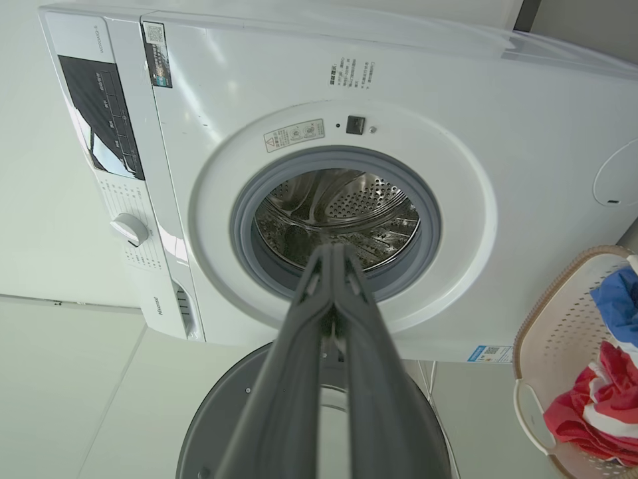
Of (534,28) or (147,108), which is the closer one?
(147,108)

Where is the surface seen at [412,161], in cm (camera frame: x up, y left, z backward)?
(10.6, -12.6, -44.3)

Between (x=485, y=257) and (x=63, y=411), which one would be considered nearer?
(x=485, y=257)

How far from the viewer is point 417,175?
0.46m

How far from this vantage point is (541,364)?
54.7 centimetres

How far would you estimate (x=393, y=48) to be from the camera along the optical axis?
338 millimetres

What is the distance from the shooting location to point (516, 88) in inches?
14.18

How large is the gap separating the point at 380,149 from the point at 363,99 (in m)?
0.08

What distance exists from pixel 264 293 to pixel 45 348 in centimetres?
124.3

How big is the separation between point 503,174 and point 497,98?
4.16 inches

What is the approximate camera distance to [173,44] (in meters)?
0.34

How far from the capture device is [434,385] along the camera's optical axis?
1249 millimetres

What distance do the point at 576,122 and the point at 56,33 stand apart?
0.61 meters

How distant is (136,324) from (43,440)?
1.568ft

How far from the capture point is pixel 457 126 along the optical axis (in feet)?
1.28

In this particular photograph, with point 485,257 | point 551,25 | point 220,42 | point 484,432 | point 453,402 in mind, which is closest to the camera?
point 220,42

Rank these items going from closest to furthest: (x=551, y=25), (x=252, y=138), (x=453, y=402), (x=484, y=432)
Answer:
(x=252, y=138)
(x=551, y=25)
(x=484, y=432)
(x=453, y=402)

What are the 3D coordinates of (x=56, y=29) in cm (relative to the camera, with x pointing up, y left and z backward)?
(22.7, 28.4, -34.8)

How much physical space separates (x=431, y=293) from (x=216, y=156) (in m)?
0.44

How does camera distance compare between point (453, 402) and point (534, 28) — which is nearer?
point (534, 28)

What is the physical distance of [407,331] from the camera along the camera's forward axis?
25.96 inches

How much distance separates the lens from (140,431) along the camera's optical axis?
108.7cm

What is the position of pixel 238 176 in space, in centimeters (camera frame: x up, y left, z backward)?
(8.8, 11.4, -46.2)
